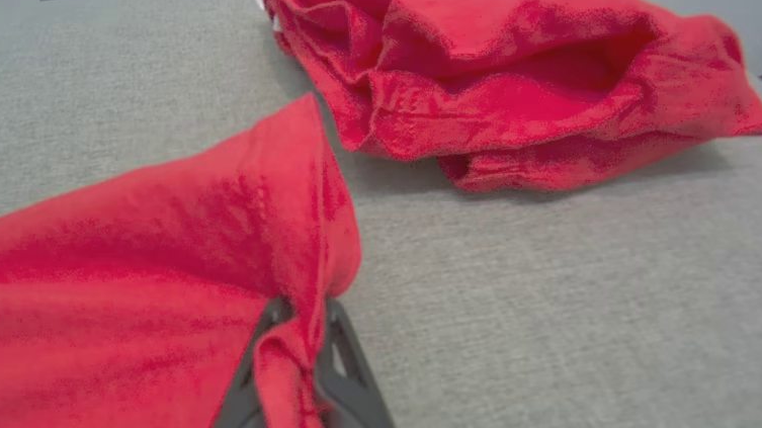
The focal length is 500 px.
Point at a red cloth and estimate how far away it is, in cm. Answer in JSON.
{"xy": [485, 66], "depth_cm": 15.5}
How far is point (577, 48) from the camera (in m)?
0.157
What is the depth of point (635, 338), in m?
0.142
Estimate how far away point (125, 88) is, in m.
0.220
